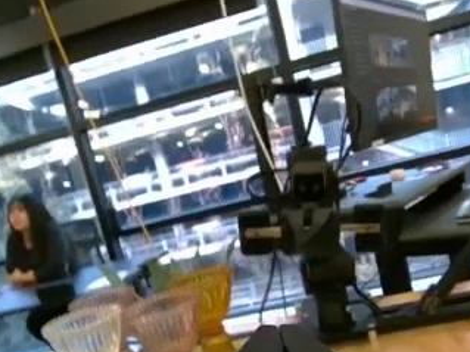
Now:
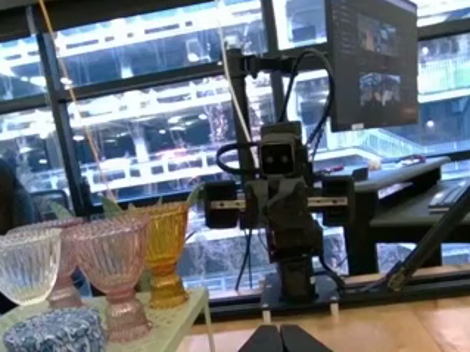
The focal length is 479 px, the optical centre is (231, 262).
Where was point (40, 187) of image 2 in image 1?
[66, 210]
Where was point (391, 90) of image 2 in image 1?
[408, 101]
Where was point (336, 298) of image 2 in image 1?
[373, 324]
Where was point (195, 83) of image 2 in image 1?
[208, 96]
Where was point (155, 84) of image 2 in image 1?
[171, 104]
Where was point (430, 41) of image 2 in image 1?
[442, 32]
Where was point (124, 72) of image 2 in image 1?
[139, 92]
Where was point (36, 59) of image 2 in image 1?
[52, 88]
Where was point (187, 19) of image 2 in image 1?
[195, 33]
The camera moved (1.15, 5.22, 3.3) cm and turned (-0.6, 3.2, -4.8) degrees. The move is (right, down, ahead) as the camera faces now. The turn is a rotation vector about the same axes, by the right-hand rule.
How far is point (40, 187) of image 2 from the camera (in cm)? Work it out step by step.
Match in image 1: (66, 210)
Lens distortion: small
Without the rotation = (66, 210) rotated by (0.6, -3.2, 4.8) degrees = (41, 189)
Parallax in y = 189 - 187 = 2 px, too small to triangulate
Estimated depth ~ 345.6 cm
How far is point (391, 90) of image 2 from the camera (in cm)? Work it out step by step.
Match in image 1: (408, 101)
Lens distortion: small
Without the rotation = (408, 101) rotated by (0.6, -3.2, 4.8) degrees = (391, 113)
Parallax in y = 113 - 90 = 23 px
Pixels from centre = 113 - 262 = -149 px
Depth = (focal length * move down - pixels from centre * move ahead) / parallax = (479 * 5.22 - (-149) * 3.3) / 23 = (2500.38 - (-491.7)) / 23 = 2992.08 / 23 = 130.1 cm
